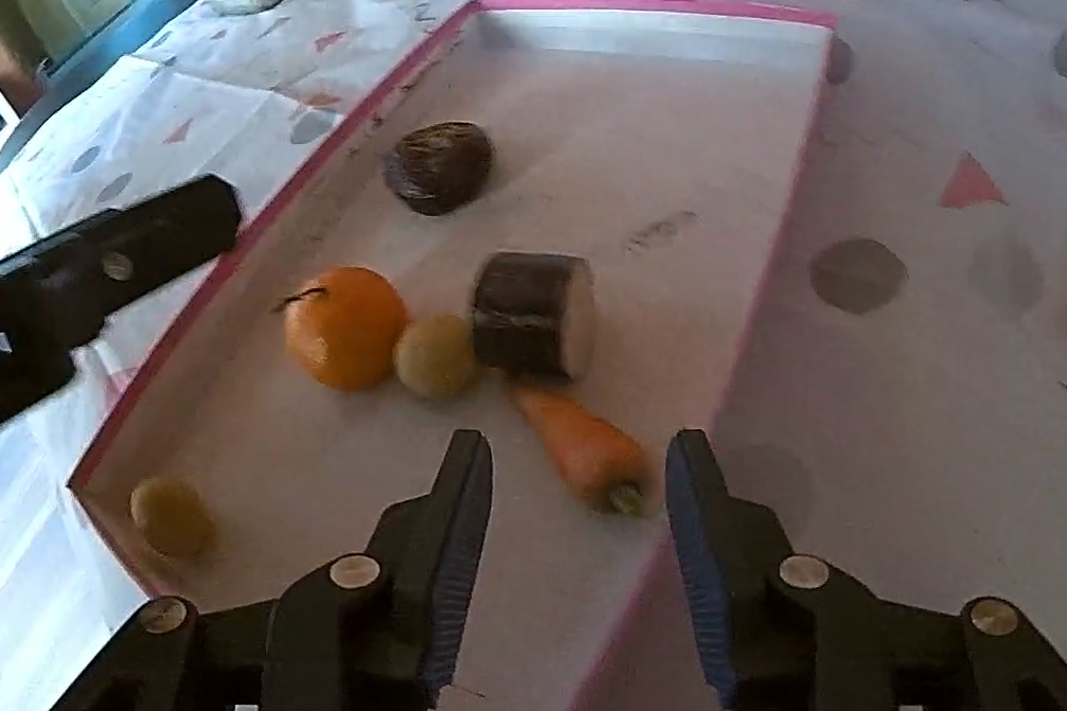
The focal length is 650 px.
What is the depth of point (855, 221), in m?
0.209
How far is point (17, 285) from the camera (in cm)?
6.3
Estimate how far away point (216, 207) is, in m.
0.125
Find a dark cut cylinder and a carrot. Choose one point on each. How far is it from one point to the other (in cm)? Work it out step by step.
Dark cut cylinder: at (533, 316), depth ≈ 17.1 cm
Carrot: at (580, 444), depth ≈ 16.5 cm
Difference across the image ≈ 3.5 cm
Depth difference = 17.1 − 16.5 = 0.6 cm
Distance = √(difference across the image² + depth difference²) = √(3.5² + 0.6²) = 3.6 cm
